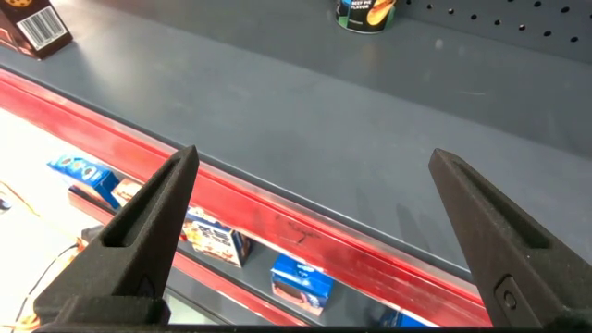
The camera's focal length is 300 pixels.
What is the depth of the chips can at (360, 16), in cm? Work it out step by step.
Actual size ≈ 6.2 cm
Edge pixels: (336, 16), (388, 16)
Apparent size = 388 − 336 = 52 px
Depth = focal length × actual size ÷ apparent size = 300 × 6.2 ÷ 52 = 35.8 cm
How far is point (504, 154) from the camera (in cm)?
25.7
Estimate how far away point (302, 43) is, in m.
0.342
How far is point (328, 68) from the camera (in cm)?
31.8
